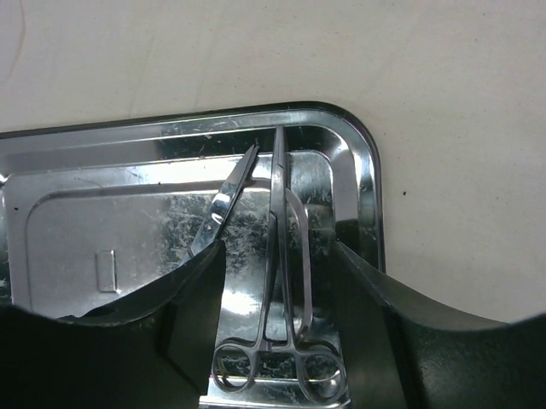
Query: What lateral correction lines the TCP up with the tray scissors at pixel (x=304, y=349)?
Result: 1.4 centimetres to the right
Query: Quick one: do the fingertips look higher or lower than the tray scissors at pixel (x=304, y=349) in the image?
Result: higher
